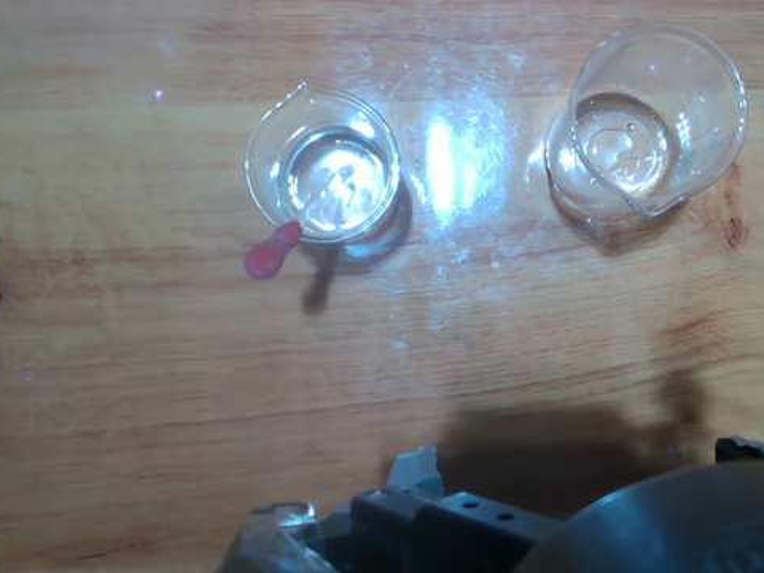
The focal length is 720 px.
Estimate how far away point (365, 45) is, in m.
0.421
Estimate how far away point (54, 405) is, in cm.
42.8
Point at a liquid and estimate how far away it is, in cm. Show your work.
Location: (623, 134)
Edge pixels: (594, 169), (653, 111)
Apparent span = √((653 - 594)² + (169 - 111)²) = 83 px
True span ≈ 4.7 cm
Depth = focal length × true span / apparent span = 720 × 4.7 / 83 = 40.8 cm
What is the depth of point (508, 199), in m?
0.423
